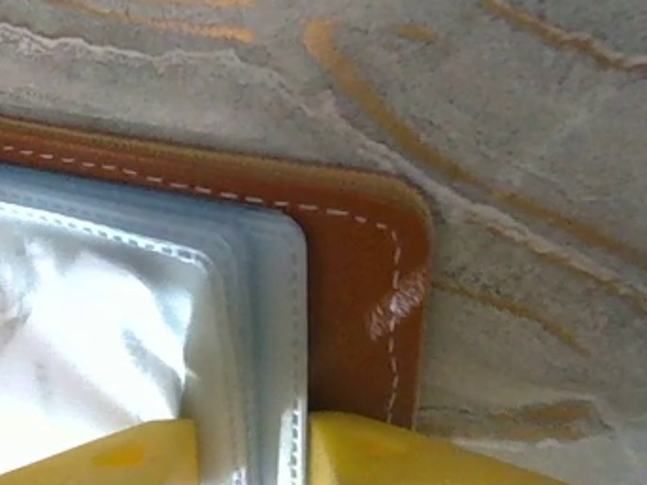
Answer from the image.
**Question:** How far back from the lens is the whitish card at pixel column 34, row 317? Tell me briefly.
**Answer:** Somewhere near 9.3 centimetres.

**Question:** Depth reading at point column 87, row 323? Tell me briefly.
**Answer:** Close to 9.0 centimetres.

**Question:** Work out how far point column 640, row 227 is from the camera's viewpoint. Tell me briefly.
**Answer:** It's 7.1 centimetres away.

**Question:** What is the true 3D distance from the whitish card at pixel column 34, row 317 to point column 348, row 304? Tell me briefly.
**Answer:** I'd say 4.1 centimetres.

